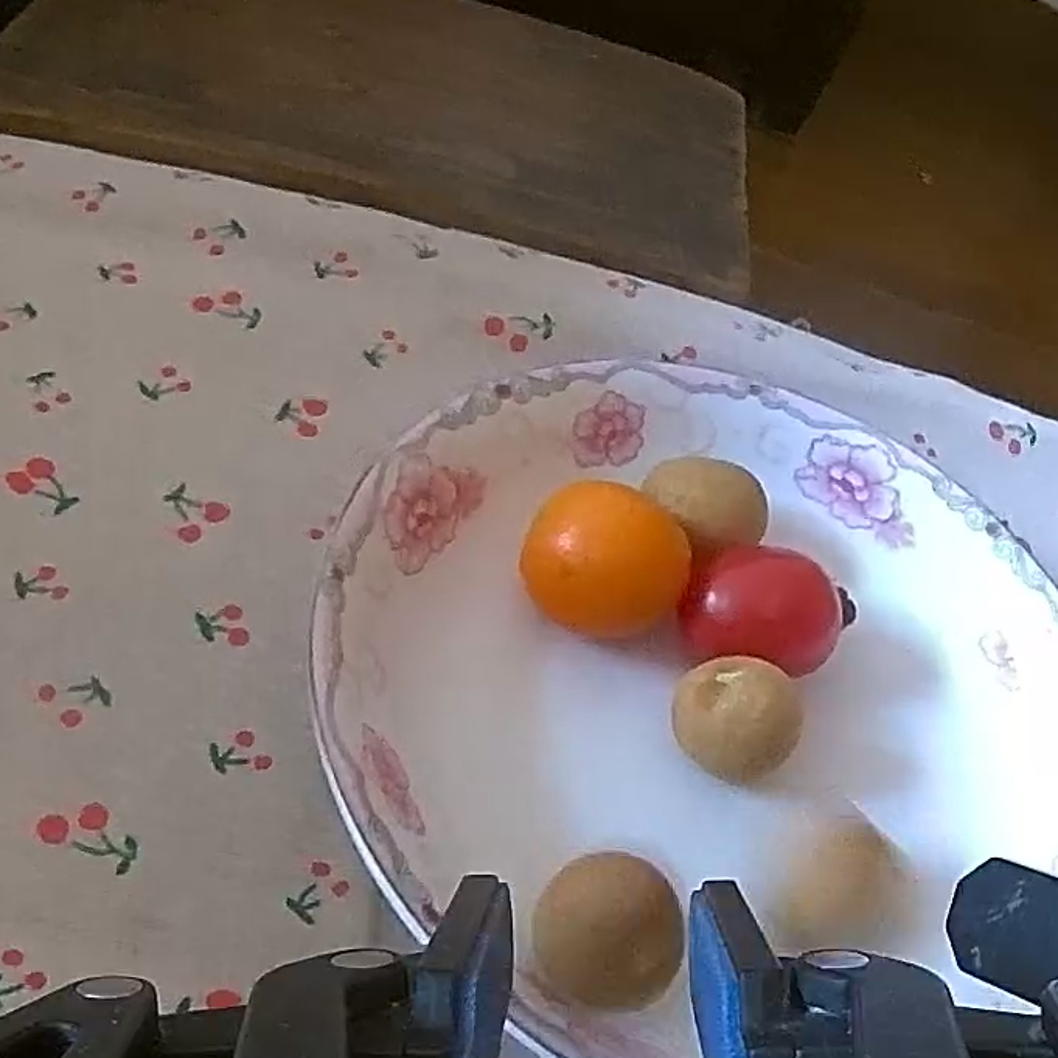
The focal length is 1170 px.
Input: Suppose a bug flipped the camera feed horizontally. Would the orange fruit at pixel <605, 558> then show up to the right or left of the blurred brown fruit at pixel <842, 877>?
A. right
B. left
Output: A.
Input: Would a line sliding down from the top of the photo reach the blurred brown fruit at pixel <842, 877> before the orange fruit at pixel <605, 558>?
A. no
B. yes
Output: A.
Input: To wedge a folded napkin into the gap between the orange fruit at pixel <605, 558> and the blurred brown fruit at pixel <842, 877>, which side of the orange fruit at pixel <605, 558> should it go against, from the camera's view: right or left?
A. left
B. right
Output: B.
Input: If the red fruit at pixel <760, 609> were shoved to the left across the picture, would it head toward the middle or the edge?
A. the edge
B. the middle
Output: B.
Input: For a loop over y counting up from 0 in top-left-origin pixel coordinates, which is reached first, the red fruit at pixel <760, 609> or the blurred brown fruit at pixel <842, 877>?
A. the red fruit
B. the blurred brown fruit
Output: A.
